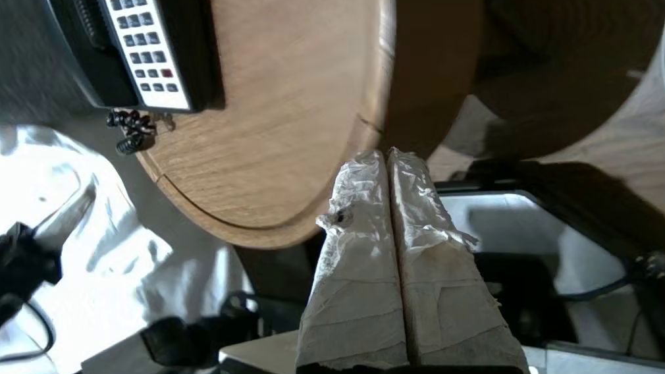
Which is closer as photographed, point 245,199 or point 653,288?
point 245,199

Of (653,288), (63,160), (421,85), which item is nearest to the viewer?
(421,85)

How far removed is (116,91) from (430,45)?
11.68 inches

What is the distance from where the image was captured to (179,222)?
840mm

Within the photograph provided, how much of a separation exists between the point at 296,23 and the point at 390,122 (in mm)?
96

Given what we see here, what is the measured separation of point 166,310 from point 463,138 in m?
0.699

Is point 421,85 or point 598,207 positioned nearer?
point 421,85

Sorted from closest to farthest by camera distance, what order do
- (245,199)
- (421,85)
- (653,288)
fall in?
(421,85), (245,199), (653,288)

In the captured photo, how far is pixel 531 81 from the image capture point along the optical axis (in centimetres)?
75.6

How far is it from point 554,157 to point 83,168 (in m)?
0.844

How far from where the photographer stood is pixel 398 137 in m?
0.305

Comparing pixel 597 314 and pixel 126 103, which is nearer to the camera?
pixel 126 103

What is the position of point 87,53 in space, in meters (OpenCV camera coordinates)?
(-0.220, -0.121, 0.387)

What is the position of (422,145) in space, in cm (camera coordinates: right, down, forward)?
(7.4, -3.4, 34.6)

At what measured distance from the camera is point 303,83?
1.029ft

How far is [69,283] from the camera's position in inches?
29.34

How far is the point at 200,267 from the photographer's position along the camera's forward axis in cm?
89.7

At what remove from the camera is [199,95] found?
365mm

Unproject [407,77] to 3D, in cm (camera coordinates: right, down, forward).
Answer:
(5.0, -7.3, 28.0)

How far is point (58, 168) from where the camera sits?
730 millimetres

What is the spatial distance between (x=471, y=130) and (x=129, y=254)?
0.700m

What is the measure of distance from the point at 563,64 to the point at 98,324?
95.9 cm

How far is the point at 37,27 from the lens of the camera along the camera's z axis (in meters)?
0.626
